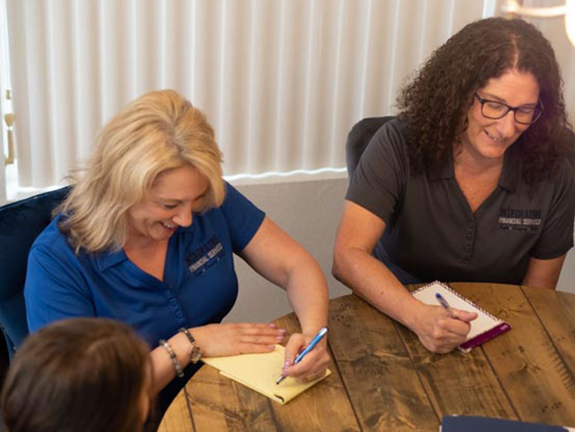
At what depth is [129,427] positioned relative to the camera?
4.29ft

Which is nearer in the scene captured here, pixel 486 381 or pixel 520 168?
pixel 486 381

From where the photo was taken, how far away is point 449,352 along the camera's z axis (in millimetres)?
2086

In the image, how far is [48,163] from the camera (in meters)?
2.96

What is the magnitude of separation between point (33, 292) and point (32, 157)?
1.05 meters

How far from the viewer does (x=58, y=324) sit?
1.33 m

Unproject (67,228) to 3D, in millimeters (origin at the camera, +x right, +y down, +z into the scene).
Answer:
(-488, 29, 2044)

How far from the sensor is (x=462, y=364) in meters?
2.05

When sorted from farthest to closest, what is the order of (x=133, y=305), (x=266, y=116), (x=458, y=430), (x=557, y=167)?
(x=266, y=116) → (x=557, y=167) → (x=133, y=305) → (x=458, y=430)

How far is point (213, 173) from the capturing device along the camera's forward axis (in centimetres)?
203

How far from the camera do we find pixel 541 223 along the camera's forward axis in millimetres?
2564

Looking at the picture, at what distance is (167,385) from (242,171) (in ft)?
3.80

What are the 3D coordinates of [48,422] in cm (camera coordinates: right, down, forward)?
(-32, 28, 123)

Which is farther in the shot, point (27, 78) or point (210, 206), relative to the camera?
point (27, 78)

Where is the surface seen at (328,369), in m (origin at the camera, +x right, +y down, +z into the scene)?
(0.09, 0.33, 1.99)

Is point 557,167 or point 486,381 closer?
point 486,381

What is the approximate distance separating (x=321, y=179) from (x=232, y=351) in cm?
139

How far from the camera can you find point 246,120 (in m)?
3.16

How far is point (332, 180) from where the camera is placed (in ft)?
10.9

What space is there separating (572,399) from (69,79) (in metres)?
1.78

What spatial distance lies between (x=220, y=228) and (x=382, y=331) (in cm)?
47

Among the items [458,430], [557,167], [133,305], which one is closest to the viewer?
[458,430]

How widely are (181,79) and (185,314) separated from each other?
42.3 inches
